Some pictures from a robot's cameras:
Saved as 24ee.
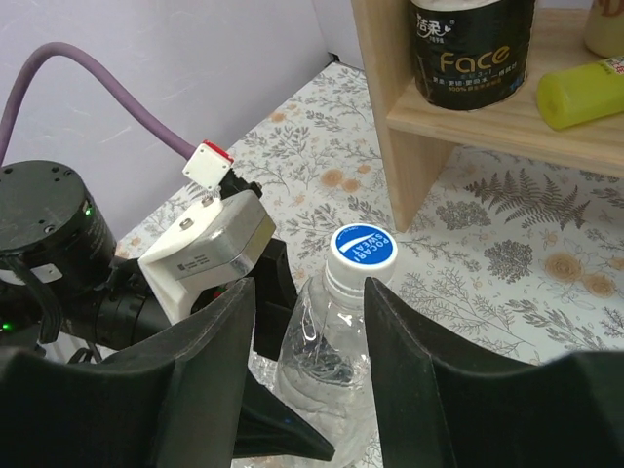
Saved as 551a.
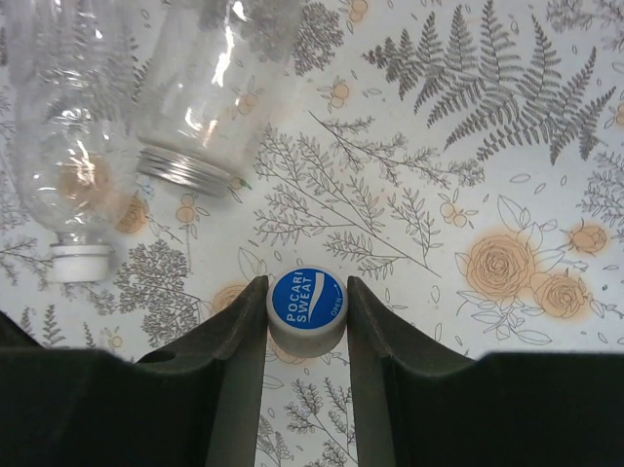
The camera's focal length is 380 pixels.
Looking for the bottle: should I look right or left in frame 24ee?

Right

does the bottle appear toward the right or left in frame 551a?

Left

